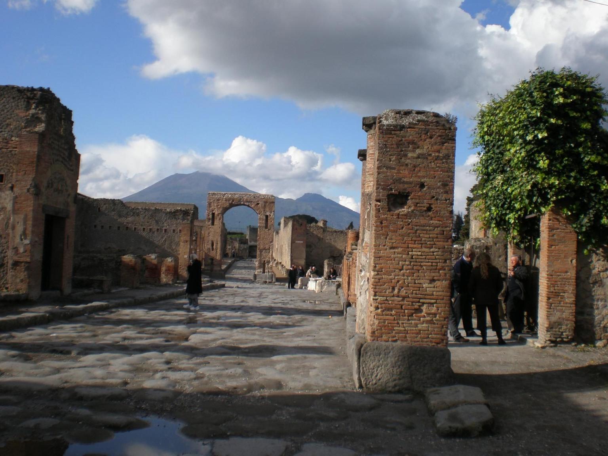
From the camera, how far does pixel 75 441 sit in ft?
12.2

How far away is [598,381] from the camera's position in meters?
6.04

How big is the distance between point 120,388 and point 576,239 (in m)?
7.07

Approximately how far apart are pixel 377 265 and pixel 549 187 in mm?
4613

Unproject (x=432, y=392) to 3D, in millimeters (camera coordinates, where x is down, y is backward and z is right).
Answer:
(1538, -4922, 1194)

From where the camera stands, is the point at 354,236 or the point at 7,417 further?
the point at 354,236

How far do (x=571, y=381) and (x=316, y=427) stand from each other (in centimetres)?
351

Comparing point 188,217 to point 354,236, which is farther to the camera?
point 188,217

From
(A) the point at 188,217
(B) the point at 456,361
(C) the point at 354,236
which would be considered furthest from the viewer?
(A) the point at 188,217

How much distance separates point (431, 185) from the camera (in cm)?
562

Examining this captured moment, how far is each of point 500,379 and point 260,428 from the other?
10.7 feet

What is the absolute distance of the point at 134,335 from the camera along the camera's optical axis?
8.16m

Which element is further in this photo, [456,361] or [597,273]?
[597,273]

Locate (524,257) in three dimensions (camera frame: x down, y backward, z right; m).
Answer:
(0.58, -10.51, 4.39)

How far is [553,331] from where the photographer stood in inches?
324

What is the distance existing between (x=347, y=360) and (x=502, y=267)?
238 inches

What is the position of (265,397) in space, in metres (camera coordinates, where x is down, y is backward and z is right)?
(1.62, -5.05, -0.37)

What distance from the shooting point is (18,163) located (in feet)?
37.3

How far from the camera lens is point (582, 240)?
838 cm

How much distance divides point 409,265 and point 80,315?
7.27m

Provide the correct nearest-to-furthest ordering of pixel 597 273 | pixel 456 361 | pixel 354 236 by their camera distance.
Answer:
pixel 456 361
pixel 597 273
pixel 354 236

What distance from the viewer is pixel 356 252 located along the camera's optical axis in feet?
38.9

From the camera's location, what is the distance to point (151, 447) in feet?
12.1
